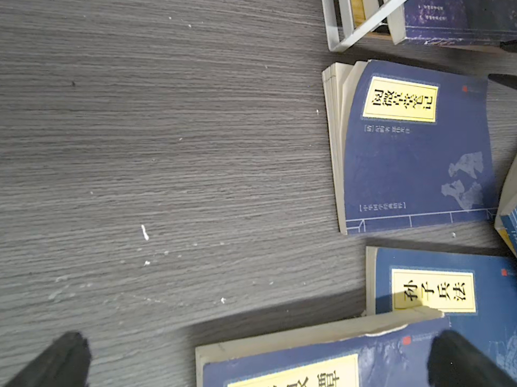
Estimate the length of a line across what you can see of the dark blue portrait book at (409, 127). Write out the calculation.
Actual size ≈ 12.9 cm
Opposite edges: (403, 64), (419, 225)
Apparent size = √((419 - 403)² + (225 - 64)²) = 162 px
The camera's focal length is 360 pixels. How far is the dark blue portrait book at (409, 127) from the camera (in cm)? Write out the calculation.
Distance from the camera = focal length · actual size / apparent size = 360 · 12.9 / 162 = 28.7 cm
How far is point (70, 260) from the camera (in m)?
0.210
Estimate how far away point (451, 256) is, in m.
0.310
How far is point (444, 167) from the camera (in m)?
0.329
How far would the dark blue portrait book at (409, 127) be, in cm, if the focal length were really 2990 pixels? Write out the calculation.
Distance from the camera = focal length · actual size / apparent size = 2990 · 12.9 / 162 = 238.1 cm
